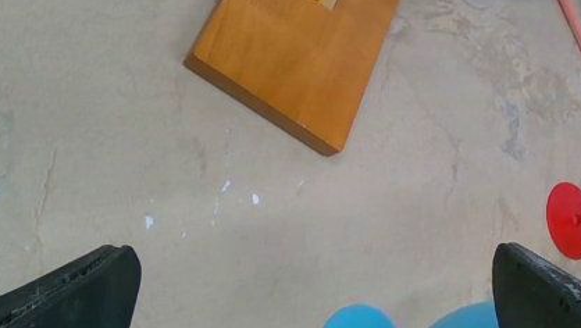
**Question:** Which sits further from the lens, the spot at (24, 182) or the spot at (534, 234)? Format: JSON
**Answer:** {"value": "spot at (534, 234)"}

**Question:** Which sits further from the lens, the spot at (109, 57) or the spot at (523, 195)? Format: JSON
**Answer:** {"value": "spot at (523, 195)"}

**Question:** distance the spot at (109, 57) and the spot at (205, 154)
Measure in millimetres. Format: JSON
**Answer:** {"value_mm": 81}

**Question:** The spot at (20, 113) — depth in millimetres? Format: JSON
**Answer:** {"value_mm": 334}

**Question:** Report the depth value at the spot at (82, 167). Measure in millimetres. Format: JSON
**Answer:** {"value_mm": 345}

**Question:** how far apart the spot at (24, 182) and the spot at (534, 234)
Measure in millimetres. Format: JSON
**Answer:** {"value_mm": 417}

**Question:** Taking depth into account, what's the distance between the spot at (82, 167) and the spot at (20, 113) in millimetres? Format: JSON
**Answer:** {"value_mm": 43}

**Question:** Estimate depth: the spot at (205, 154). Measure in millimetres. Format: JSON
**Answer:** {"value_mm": 383}

